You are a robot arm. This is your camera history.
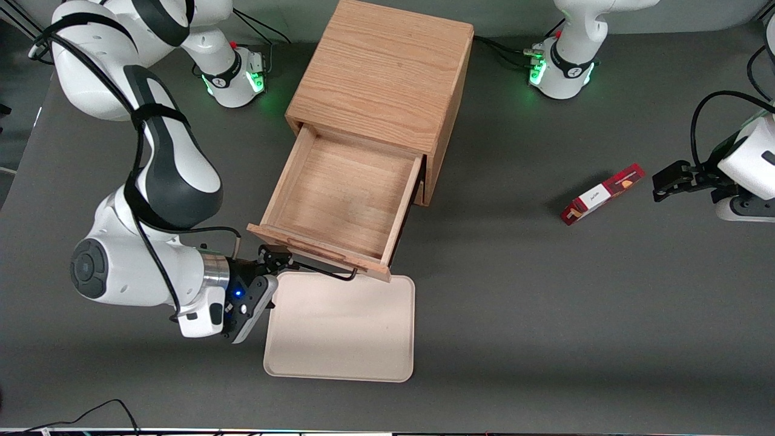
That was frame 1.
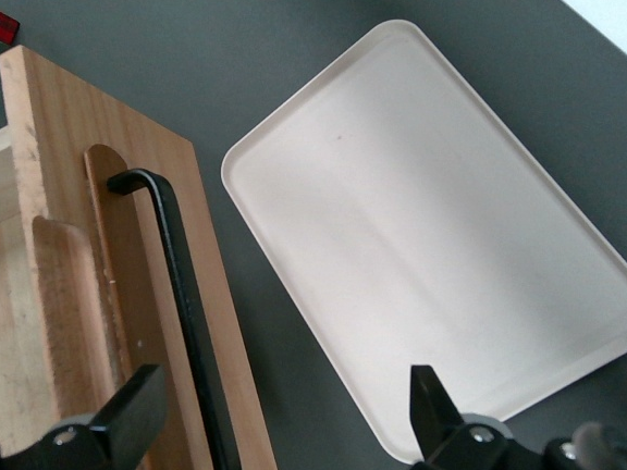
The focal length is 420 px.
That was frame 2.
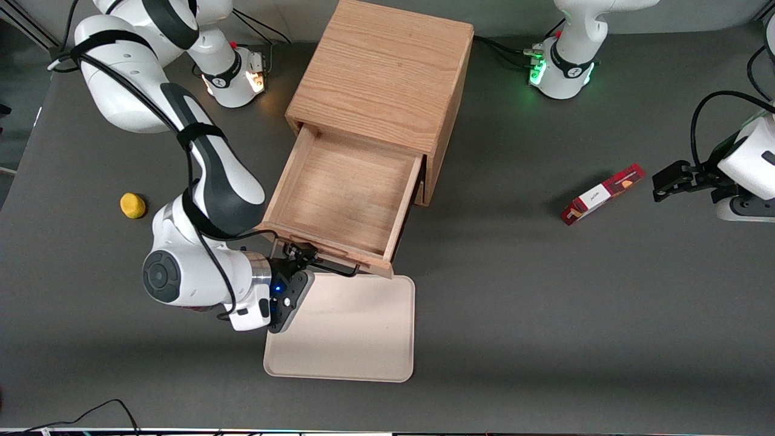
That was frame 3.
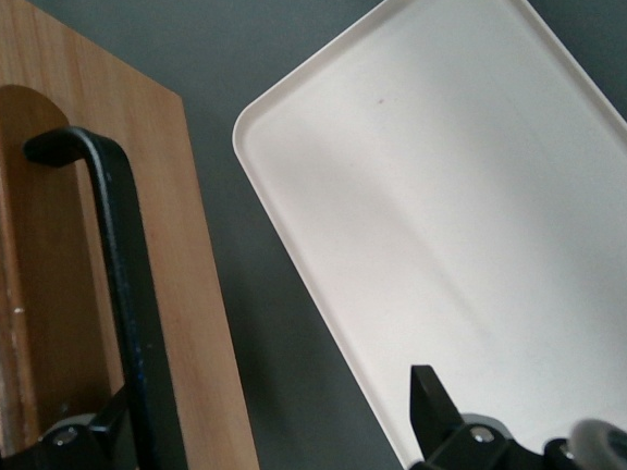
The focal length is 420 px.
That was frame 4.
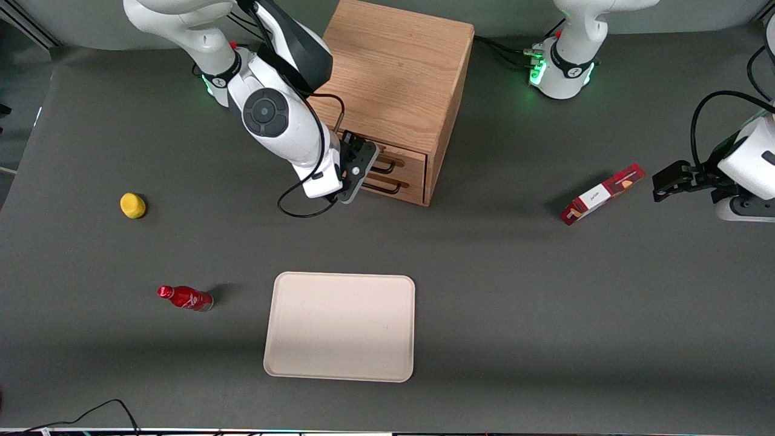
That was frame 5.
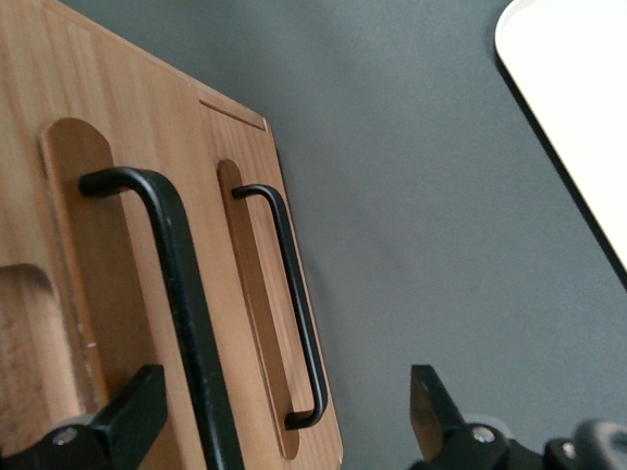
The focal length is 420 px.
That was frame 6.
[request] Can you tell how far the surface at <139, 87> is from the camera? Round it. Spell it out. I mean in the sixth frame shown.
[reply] twenty-one centimetres
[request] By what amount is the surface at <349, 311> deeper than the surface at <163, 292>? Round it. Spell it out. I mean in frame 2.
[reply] twenty-three centimetres
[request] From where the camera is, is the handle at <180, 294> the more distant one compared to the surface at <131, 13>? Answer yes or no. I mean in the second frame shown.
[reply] no
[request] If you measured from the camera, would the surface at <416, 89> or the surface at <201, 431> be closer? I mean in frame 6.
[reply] the surface at <201, 431>
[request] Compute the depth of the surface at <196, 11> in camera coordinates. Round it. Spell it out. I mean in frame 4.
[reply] forty-two centimetres
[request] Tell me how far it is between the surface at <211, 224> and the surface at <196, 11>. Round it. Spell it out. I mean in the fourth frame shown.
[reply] twenty-two centimetres
